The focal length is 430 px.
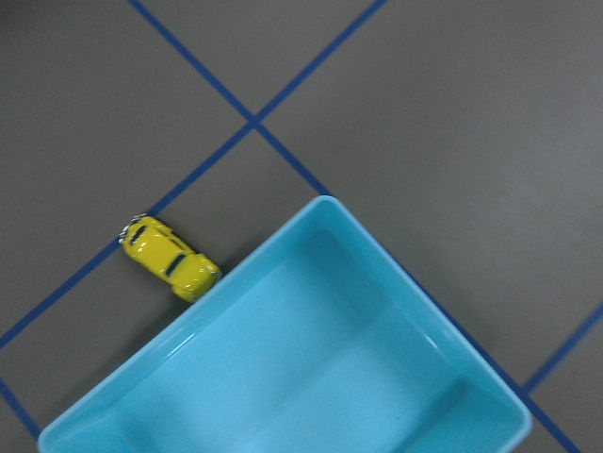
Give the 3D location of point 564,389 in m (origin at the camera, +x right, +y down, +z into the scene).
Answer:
(0.272, 0.170, 0.447)

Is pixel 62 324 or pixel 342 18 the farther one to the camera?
pixel 342 18

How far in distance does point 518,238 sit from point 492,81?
0.18 m

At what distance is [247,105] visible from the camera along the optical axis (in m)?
0.50

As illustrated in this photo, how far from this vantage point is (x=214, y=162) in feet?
1.61

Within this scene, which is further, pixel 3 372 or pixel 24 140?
pixel 24 140

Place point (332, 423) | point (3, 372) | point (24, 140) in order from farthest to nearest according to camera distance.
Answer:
point (24, 140) > point (3, 372) > point (332, 423)

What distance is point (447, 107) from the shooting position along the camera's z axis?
0.49 metres

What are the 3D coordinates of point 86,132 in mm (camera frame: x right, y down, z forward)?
(-251, -107, 505)

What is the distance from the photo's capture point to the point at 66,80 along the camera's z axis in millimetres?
516

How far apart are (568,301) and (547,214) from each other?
0.09 m

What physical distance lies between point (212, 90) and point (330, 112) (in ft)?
0.46

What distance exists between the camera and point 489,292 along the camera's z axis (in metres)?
0.46

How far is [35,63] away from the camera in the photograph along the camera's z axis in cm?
52.1

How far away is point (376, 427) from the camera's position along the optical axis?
0.43m

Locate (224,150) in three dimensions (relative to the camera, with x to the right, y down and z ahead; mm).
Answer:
(-87, -84, 492)

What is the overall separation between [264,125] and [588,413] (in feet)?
1.50

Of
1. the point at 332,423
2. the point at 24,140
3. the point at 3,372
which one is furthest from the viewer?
the point at 24,140

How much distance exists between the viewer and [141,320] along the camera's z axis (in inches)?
18.45

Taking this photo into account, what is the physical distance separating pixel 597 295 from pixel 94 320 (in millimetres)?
540

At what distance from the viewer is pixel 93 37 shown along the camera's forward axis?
0.52 m

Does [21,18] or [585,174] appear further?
[21,18]

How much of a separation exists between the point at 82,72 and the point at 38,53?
6.2cm
